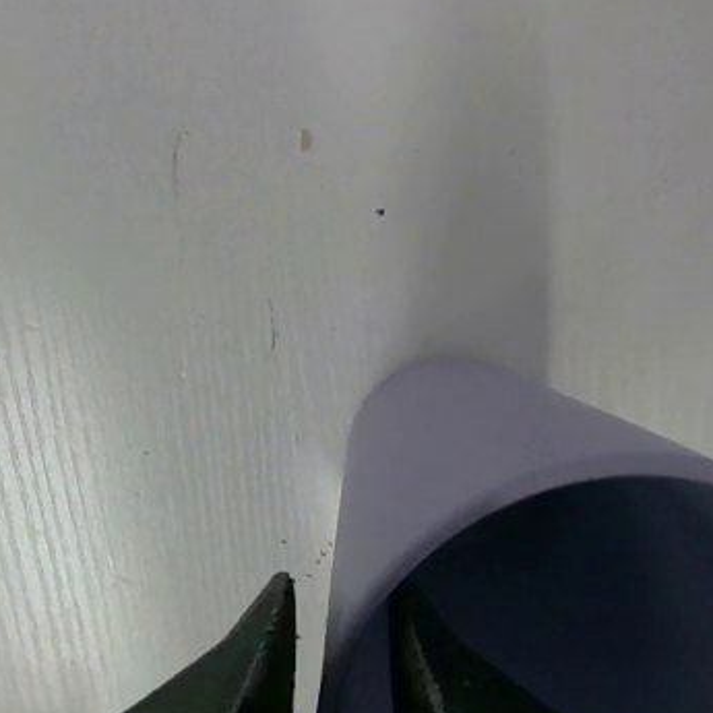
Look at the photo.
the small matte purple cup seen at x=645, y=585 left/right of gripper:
right
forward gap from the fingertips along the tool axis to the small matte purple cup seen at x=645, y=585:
18 millimetres
